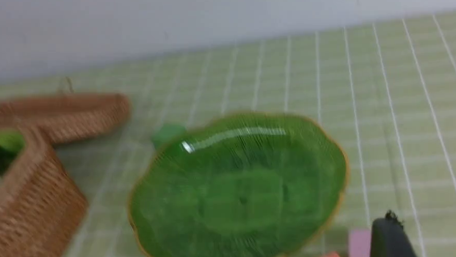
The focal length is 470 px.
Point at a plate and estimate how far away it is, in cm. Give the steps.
Position in the image: (238, 193)
Edges: (131, 193), (344, 193)
Size in pixels = 344 - 131 = 213 px
Actual size ≈ 24.7 cm
Depth = focal length · actual size / size in pixels = 470 · 24.7 / 213 = 54.5 cm
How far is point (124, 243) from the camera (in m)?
0.56
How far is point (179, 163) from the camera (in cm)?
60.3
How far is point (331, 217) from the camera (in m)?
0.47
